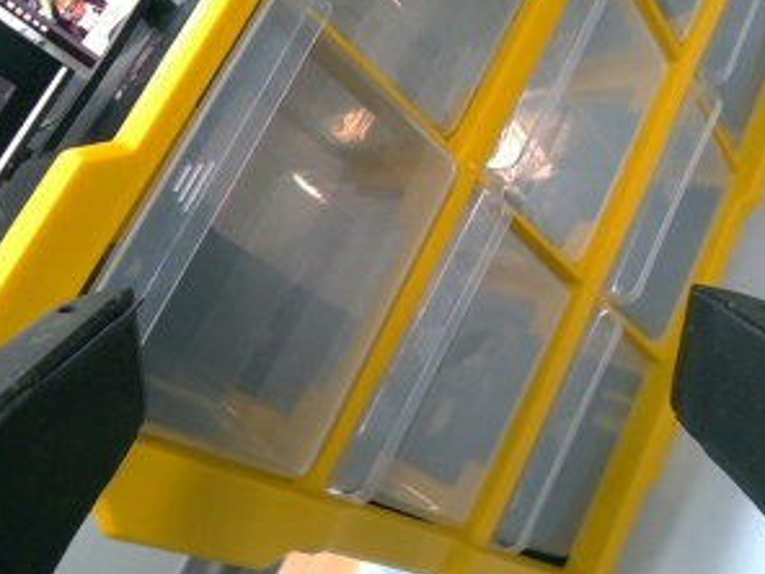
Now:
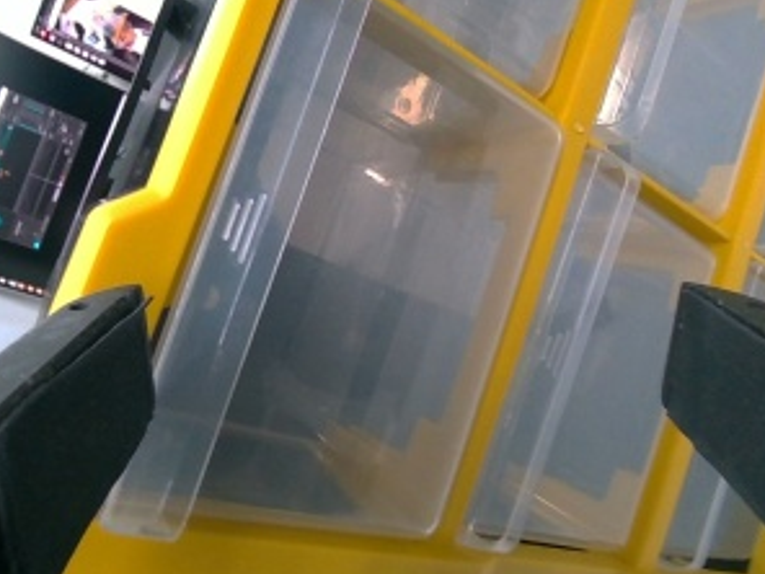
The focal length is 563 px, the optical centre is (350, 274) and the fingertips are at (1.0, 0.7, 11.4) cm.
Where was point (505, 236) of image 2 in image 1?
[398, 243]
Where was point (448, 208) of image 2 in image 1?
[358, 215]
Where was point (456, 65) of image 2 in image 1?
[383, 99]
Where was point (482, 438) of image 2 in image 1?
[354, 407]
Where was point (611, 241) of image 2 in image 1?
[482, 262]
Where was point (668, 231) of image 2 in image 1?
[536, 267]
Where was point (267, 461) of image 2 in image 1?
[175, 404]
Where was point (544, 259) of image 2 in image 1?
[427, 267]
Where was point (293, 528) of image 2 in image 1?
[187, 447]
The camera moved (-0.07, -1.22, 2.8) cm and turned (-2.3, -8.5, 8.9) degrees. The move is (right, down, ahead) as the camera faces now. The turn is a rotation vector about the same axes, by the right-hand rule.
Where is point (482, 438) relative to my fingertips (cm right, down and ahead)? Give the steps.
Same point in image 1: (354, 407)
Lens distortion: small
With the camera's turn undone = (354, 407) rotated by (2.3, 8.5, -8.9) degrees = (457, 376)
Shift in y = 376 - 438 = -62 px
Pixels from centre = 376 - 274 = 102 px
Depth = (focal length × move down - pixels from centre × move ahead) / shift = (563 × (-1.22) - 102 × 2.8) / (-62) = (-686.86 - 285.6) / (-62) = -972.46 / (-62) = 15.7 cm
Right of the camera = (x - centre x) × depth / focal length = (482 - 350) × 15.7 / 563 = 3.7 cm
Down from the camera = (y - centre y) × depth / focal length = (438 - 274) × 15.7 / 563 = 4.6 cm
From the fingertips = (right, down, depth) - fingertips = (3.7, 4.6, 15.7) - (1.0, 0.7, 11.4) = (2.7, 3.9, 4.3) cm
Would closing now pinch that exact spot? no
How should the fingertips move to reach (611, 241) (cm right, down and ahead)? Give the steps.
Same point in image 1: (482, 262)
Lens distortion: small
With the camera's turn undone = (482, 262) rotated by (2.3, 8.5, -8.9) degrees = (569, 210)
Shift in x = 569 - 611 = -42 px
Pixels from centre = 569 - 350 = 219 px
Depth = (focal length × move right - pixels from centre × move ahead) / shift = (563 × (-0.07) - 219 × 2.8) / (-42) = (-39.41 - 613.2) / (-42) = -652.61 / (-42) = 15.5 cm
Right of the camera = (x - centre x) × depth / focal length = (611 - 350) × 15.5 / 563 = 7.2 cm
Down from the camera = (y - centre y) × depth / focal length = (241 - 274) × 15.5 / 563 = -0.9 cm
From the fingertips = (right, down, depth) - fingertips = (7.2, -0.9, 15.5) - (1.0, 0.7, 11.4) = (6.2, -1.6, 4.1) cm
Would closing now pinch that exact spot? no
